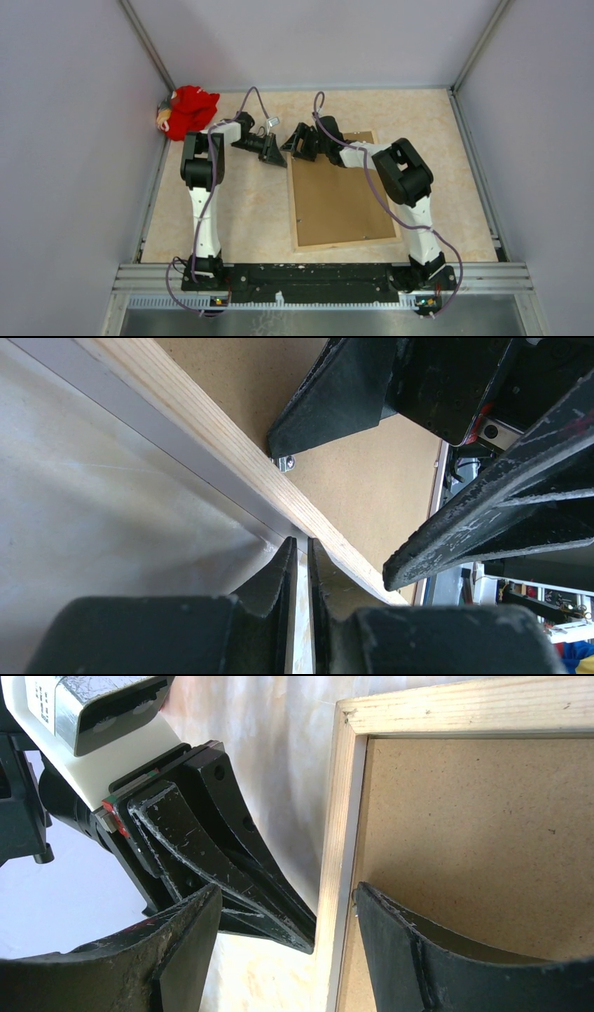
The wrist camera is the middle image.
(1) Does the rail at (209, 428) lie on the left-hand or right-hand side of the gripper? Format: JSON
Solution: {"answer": "left"}
